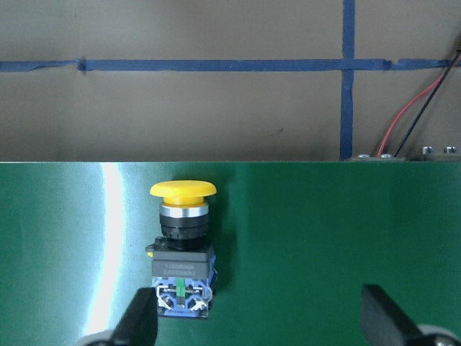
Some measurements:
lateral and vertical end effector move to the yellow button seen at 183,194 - 42 millimetres left, then 39 millimetres up
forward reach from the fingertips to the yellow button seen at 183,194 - 53 millimetres
